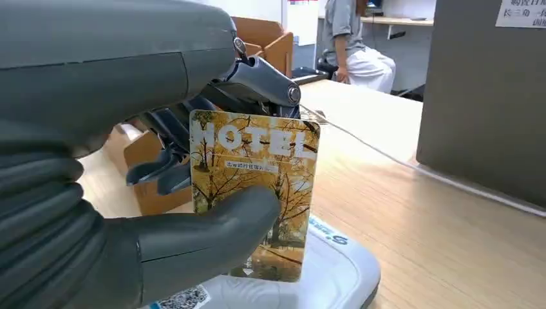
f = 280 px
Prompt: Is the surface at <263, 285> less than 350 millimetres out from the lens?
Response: Yes

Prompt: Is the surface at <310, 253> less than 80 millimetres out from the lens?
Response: No

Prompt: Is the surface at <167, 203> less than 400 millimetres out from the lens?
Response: Yes

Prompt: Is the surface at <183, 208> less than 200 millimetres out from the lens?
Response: No

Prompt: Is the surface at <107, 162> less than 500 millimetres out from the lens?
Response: Yes

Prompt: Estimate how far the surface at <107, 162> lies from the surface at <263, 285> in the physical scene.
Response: Around 24.9 centimetres

